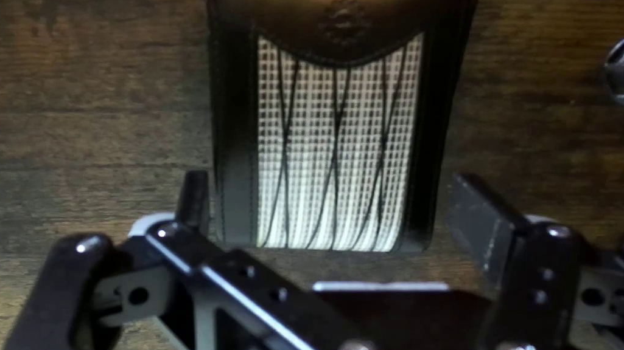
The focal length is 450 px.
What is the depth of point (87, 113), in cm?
19.5
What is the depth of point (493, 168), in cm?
19.6
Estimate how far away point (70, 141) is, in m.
0.20
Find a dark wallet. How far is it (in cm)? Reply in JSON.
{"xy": [338, 50], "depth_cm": 15.4}
